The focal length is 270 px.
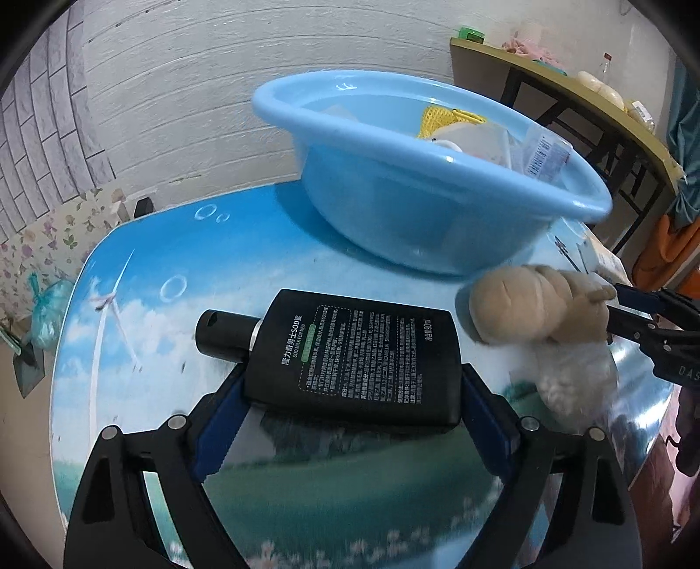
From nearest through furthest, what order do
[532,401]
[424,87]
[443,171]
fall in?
[443,171]
[532,401]
[424,87]

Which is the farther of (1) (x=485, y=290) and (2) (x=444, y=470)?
(1) (x=485, y=290)

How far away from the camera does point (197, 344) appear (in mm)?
110

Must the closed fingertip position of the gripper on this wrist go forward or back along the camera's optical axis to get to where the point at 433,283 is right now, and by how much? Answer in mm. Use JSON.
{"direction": "forward", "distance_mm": 35}

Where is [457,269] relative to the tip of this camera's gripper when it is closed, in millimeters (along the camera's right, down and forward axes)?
(64, -49, 22)

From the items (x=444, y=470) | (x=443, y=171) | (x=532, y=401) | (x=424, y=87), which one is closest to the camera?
(x=443, y=171)

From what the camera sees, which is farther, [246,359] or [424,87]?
[424,87]

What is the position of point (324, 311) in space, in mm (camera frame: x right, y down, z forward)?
(-12, 8, 118)

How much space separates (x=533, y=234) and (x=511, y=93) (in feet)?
2.328

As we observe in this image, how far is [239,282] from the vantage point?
15.6cm

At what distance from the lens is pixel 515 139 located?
19.7cm

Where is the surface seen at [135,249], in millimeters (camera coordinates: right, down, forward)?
(-181, -36, 169)

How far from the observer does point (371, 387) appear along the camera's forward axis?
3.84 inches

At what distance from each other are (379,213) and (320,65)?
1.891 feet

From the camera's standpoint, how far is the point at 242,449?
10.0 cm

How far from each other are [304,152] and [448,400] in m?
0.140

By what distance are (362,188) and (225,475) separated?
14.7 cm

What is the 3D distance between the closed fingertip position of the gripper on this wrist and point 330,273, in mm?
59

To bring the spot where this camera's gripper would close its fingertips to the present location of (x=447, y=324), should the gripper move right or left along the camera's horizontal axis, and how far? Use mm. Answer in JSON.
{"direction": "right", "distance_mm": 44}

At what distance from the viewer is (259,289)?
0.154 meters

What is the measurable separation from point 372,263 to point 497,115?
21.7cm

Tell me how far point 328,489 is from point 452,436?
2.47 inches

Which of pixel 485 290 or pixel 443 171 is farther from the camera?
pixel 485 290

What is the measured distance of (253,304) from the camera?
0.483 ft

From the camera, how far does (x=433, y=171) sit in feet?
0.242

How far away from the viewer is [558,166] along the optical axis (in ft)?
0.463

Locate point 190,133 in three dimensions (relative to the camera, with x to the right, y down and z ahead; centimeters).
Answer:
(-37.6, -37.2, 46.3)
